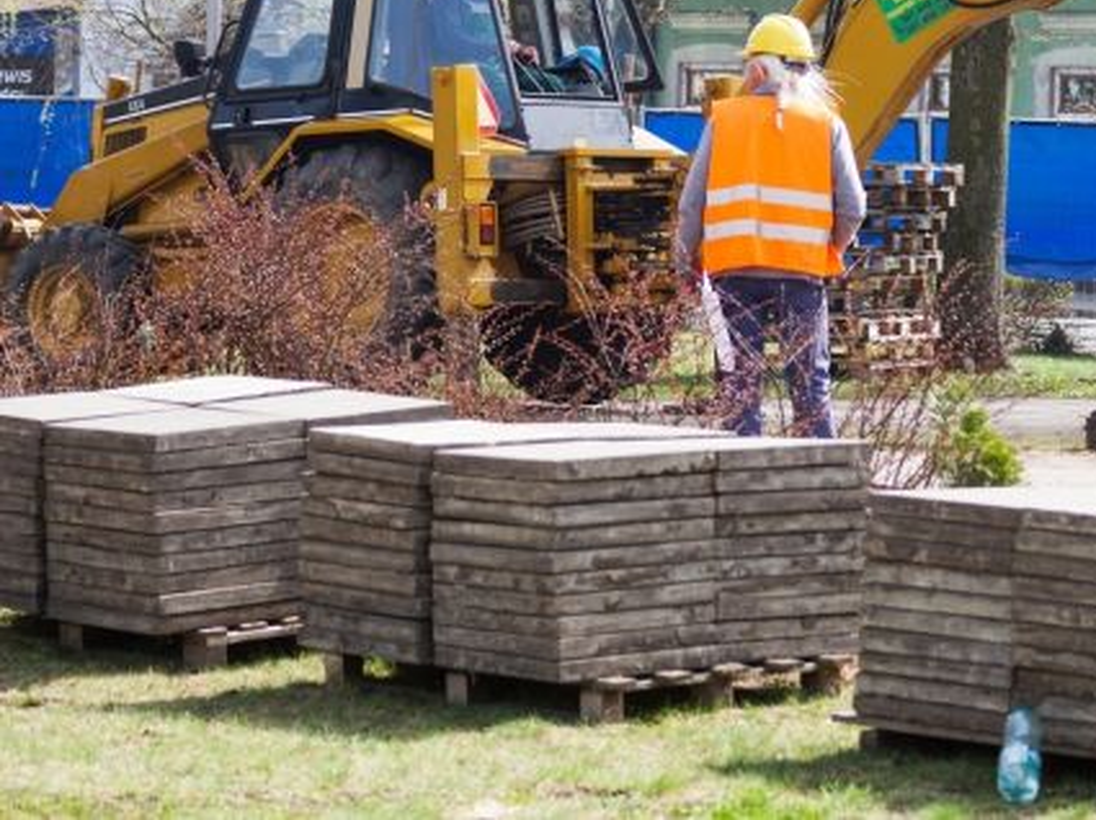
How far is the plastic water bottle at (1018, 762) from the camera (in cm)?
832.8
